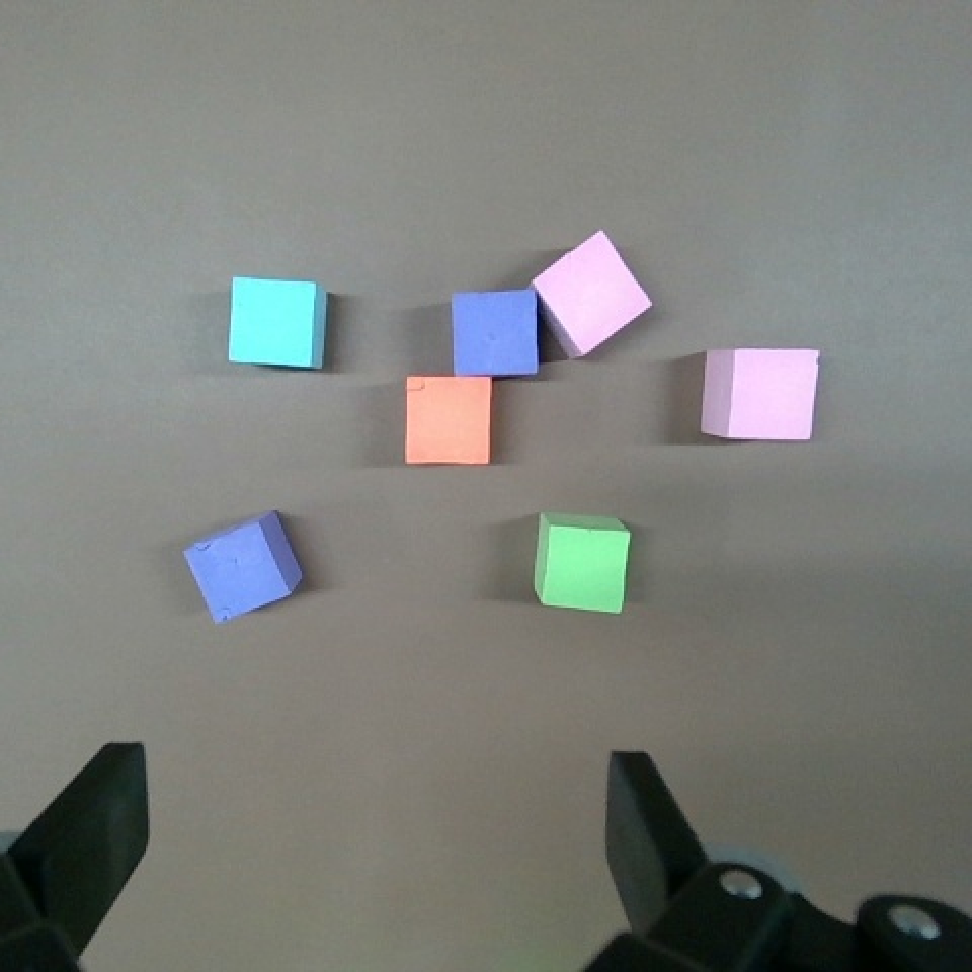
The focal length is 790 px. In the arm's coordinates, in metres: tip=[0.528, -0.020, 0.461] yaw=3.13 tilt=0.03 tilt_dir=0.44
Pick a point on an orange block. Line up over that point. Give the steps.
Orange block: pixel (450, 410)
Where the gripper would land: (430, 513)
Gap right in the image ≈ 0.017 m
Gap up in the image ≈ 0.082 m
Image right, in the arm's axes = (cos(yaw), sin(yaw)) = (cos(3.13), sin(3.13)) = (-1.000, 0.012)
Image up, in the arm's axes = (-sin(yaw), cos(yaw)) = (-0.012, -1.000)
Move = gap right × image right + gap up × image up = 0.017 × (-1.000, 0.012) + 0.082 × (-0.012, -1.000) = (-0.018, -0.082) m
Goal = tip + move = (0.528, -0.020) + (-0.018, -0.082) = (0.510, -0.102) m
Distance to move = √((-0.018)² + (-0.082)²) = 0.084 m
Lined up before moving (within 0.02 m)? 0.084 ≥ 0.02, so no
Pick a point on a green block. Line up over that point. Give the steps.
Green block: pixel (580, 565)
Where the gripper would land: (430, 513)
Gap right in the image ≈ 0.109 m
Gap up in the image ≈ -0.033 m
Image right, in the arm's axes = (cos(yaw), sin(yaw)) = (cos(3.13), sin(3.13)) = (-1.000, 0.012)
Image up, in the arm's axes = (-sin(yaw), cos(yaw)) = (-0.012, -1.000)
Move = gap right × image right + gap up × image up = 0.109 × (-1.000, 0.012) + (-0.033) × (-0.012, -1.000) = (-0.109, 0.034) m
Goal = tip + move = (0.528, -0.020) + (-0.109, 0.034) = (0.419, 0.014) m
Distance to move = √((-0.109)² + 0.034²) = 0.114 m
Lined up before moving (within 0.02 m)? 0.114 ≥ 0.02, so no
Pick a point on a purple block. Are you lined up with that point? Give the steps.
Purple block: pixel (244, 565)
Where the gripper would land: (430, 513)
Gap right in the image ≈ -0.137 m
Gap up in the image ≈ -0.030 m
Image right, in the arm's axes = (cos(yaw), sin(yaw)) = (cos(3.13), sin(3.13)) = (-1.000, 0.012)
Image up, in the arm's axes = (-sin(yaw), cos(yaw)) = (-0.012, -1.000)
Move = gap right × image right + gap up × image up = -0.137 × (-1.000, 0.012) + (-0.030) × (-0.012, -1.000) = (0.137, 0.028) m
Goal = tip + move = (0.528, -0.020) + (0.137, 0.028) = (0.665, 0.008) m
Distance to move = √(0.137² + 0.028²) = 0.140 m
Lined up (within 0.02 m)? 0.140 ≥ 0.02, so no
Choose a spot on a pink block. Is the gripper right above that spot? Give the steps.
Pink block: pixel (590, 294)
Where the gripper would land: (430, 513)
Gap right in the image ≈ 0.115 m
Gap up in the image ≈ 0.160 m
Image right, in the arm's axes = (cos(yaw), sin(yaw)) = (cos(3.13), sin(3.13)) = (-1.000, 0.012)
Image up, in the arm's axes = (-sin(yaw), cos(yaw)) = (-0.012, -1.000)
Move = gap right × image right + gap up × image up = 0.115 × (-1.000, 0.012) + 0.160 × (-0.012, -1.000) = (-0.117, -0.159) m
Goal = tip + move = (0.528, -0.020) + (-0.117, -0.159) = (0.411, -0.179) m
Distance to move = √((-0.117)² + (-0.159)²) = 0.197 m
Lined up (within 0.02 m)? 0.197 ≥ 0.02, so no
